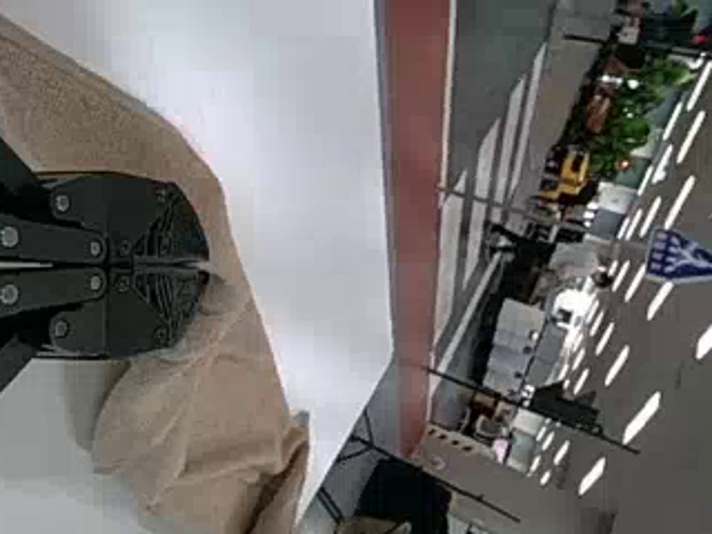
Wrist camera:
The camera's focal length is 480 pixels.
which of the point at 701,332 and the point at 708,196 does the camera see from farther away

Probably the point at 708,196.

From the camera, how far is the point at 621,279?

It's about 903 centimetres away.

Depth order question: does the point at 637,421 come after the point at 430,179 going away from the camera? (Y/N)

Y.

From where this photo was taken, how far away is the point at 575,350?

907 centimetres, roughly.

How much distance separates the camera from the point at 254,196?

It's about 43 centimetres away.

